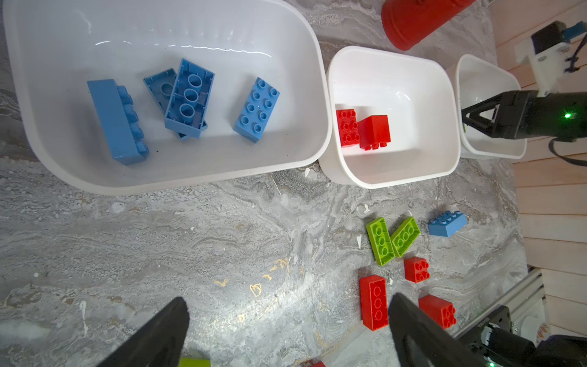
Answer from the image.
By how much, and which way, is the small square red plastic brick at pixel column 416, row 265 off to the side of the gripper, in millimeters?
210 to the right

Quick one: depth of the red lego at pixel column 374, row 293, in millimeters?
291

How far to go forward till I'm level with the blue brick at pixel column 113, row 101, in millimeters?
126

How far away along the pointing direction is the small square red plastic brick at pixel column 416, row 265 from the gripper fingertips, in millimeters?
183

which way to nudge the arm for the red lego at pixel column 374, row 293, left or right
right

Which way is the blue brick at pixel column 113, row 101 from the fingertips, left or right, and how far, in millimeters?
149 to the left

